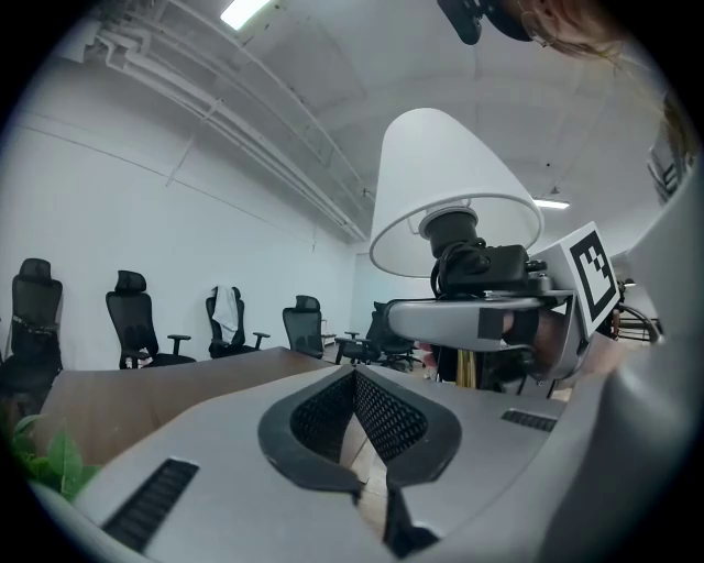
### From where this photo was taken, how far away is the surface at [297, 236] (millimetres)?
Somewhere near 2758 millimetres.

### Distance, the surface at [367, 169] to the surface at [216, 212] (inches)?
111.9 inches

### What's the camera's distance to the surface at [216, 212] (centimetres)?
Around 154.2 centimetres.

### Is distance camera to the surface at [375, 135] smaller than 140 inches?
Yes.

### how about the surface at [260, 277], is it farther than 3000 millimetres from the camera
No.

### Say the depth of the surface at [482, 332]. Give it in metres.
0.100 metres or so.

